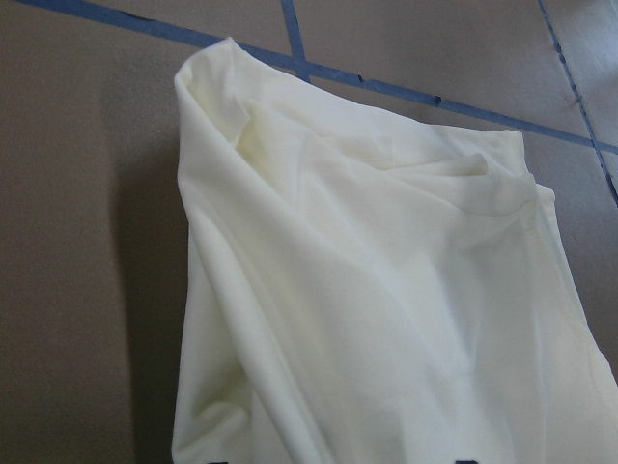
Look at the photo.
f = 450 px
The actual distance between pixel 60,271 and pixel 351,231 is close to 5.3 inches.
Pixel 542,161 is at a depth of 16.1 inches.
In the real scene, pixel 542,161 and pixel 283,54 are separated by 10.7 inches, point to point.
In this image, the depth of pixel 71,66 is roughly 7.5 inches.
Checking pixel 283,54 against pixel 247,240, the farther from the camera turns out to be pixel 283,54.
